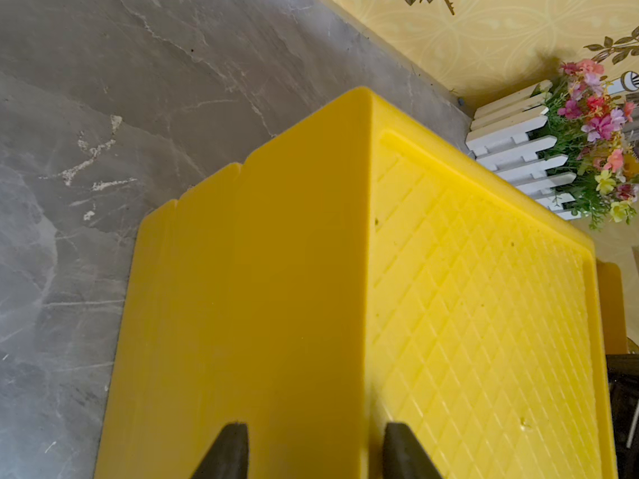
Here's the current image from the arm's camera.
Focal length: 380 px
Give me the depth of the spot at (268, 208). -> 12.6 cm
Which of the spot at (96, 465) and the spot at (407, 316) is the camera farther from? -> the spot at (96, 465)
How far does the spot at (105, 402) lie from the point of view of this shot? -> 24.2 cm
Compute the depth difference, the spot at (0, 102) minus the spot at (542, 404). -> 7.2 cm
